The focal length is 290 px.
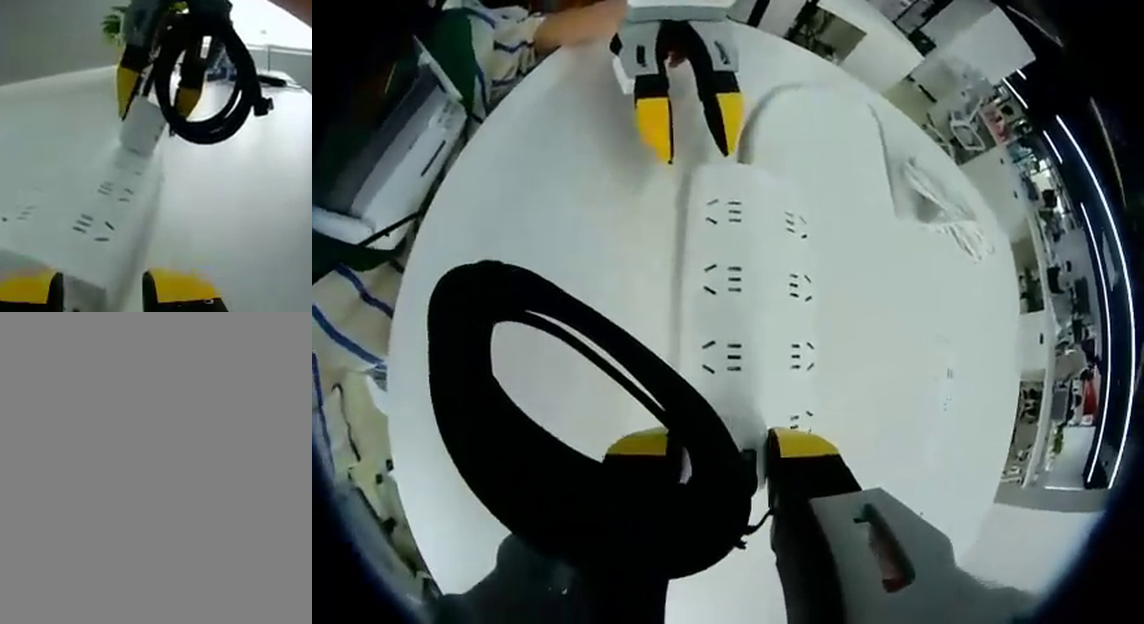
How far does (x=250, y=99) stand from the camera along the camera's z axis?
0.21 meters

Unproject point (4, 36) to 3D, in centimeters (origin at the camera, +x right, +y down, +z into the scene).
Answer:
(-158.6, -129.4, 258.6)

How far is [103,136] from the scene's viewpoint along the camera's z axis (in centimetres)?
40.0

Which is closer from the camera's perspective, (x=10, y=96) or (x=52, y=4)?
(x=10, y=96)

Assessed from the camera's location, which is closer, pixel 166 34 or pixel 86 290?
pixel 86 290

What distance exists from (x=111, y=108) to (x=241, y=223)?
0.41 m

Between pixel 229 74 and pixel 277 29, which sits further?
pixel 277 29

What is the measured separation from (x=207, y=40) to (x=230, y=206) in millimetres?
144

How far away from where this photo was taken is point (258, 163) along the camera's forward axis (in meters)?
0.32

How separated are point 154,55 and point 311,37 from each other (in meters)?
2.30

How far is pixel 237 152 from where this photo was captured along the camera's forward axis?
34.7 cm

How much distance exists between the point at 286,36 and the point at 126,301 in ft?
7.85

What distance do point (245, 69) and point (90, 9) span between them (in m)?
2.54

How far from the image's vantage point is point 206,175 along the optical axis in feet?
0.94

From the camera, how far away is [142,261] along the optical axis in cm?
17.0

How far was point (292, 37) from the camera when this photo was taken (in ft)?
6.58

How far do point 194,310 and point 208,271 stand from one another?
8.4 centimetres

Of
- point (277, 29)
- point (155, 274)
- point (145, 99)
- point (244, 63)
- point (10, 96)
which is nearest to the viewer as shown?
point (155, 274)

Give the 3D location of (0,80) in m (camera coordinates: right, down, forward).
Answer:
(-1.715, -0.847, 2.795)

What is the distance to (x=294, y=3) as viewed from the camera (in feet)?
0.87

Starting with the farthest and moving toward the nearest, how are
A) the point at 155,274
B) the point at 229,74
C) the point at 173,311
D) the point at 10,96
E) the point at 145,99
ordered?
the point at 229,74, the point at 10,96, the point at 145,99, the point at 155,274, the point at 173,311

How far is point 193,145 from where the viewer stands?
36.8cm

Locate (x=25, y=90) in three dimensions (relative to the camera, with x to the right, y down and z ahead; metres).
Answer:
(-0.395, -0.198, 0.797)
